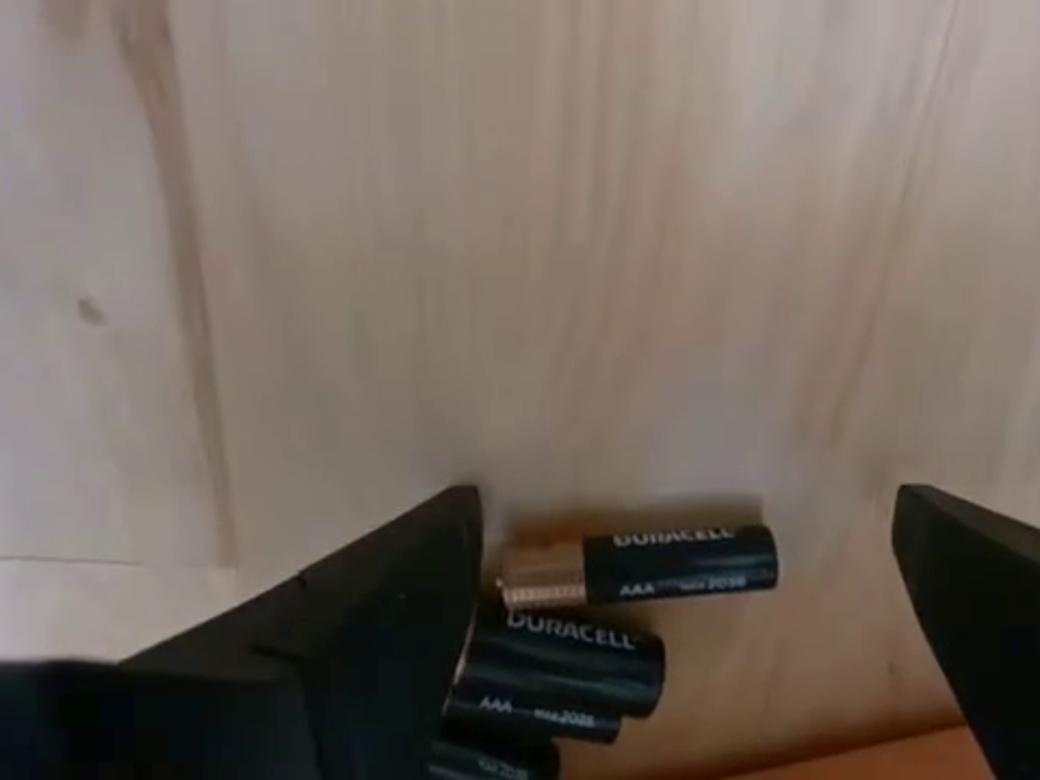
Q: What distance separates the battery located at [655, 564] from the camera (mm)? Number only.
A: 107
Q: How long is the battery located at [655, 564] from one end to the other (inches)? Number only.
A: 1.7
